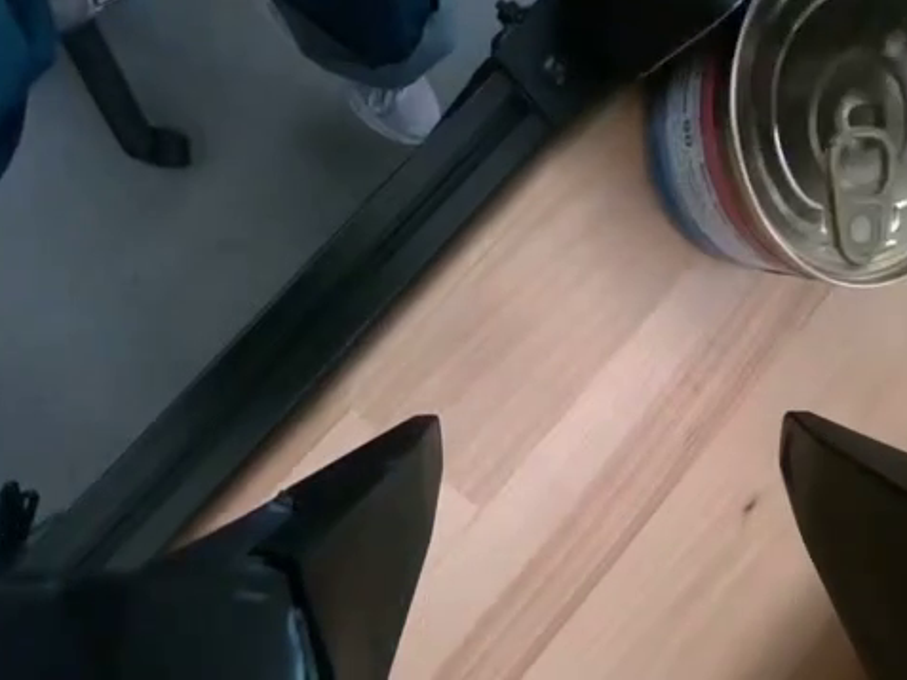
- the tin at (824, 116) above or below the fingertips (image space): above
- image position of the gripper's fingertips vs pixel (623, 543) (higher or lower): higher
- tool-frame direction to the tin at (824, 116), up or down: up
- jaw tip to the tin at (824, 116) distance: 0.097 meters
